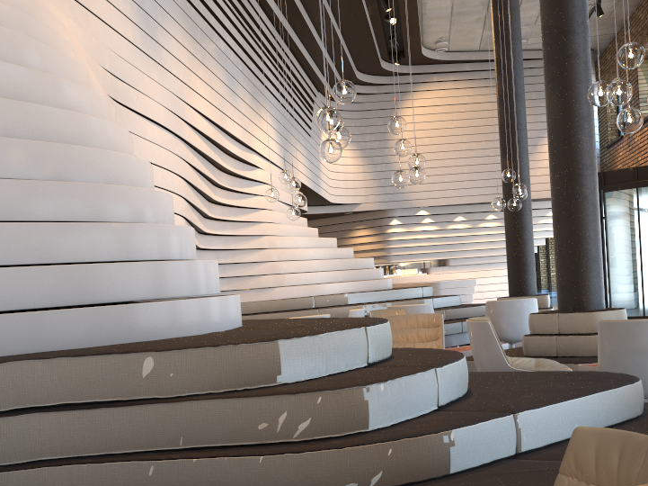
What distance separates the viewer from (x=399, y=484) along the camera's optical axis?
2.70 meters

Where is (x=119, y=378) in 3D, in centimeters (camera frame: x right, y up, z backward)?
(-72, -48, -274)

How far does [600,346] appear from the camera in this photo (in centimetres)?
486

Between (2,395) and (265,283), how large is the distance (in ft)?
27.1

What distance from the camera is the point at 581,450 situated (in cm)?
169

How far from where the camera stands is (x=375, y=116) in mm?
19097

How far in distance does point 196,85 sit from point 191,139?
23.5 inches

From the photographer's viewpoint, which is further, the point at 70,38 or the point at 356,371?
the point at 70,38

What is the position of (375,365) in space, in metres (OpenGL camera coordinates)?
(0.22, -0.53, -3.38)

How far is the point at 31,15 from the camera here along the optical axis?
4134 mm

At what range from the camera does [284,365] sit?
292cm

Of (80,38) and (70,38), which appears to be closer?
(70,38)

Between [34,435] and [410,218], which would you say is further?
[410,218]

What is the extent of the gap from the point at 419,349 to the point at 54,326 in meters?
1.81

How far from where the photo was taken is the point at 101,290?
3307 mm

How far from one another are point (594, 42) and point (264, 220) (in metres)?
11.6

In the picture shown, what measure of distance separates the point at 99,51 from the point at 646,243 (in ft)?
39.3

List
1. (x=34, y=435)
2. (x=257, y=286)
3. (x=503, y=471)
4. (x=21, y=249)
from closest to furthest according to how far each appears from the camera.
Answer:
(x=34, y=435), (x=503, y=471), (x=21, y=249), (x=257, y=286)

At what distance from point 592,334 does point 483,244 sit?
14075 mm

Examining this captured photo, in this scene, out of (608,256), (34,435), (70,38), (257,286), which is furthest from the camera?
(608,256)

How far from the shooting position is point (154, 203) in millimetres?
3846

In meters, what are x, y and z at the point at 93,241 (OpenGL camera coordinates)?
(-0.99, 0.01, -3.38)

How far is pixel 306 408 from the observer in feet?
8.93
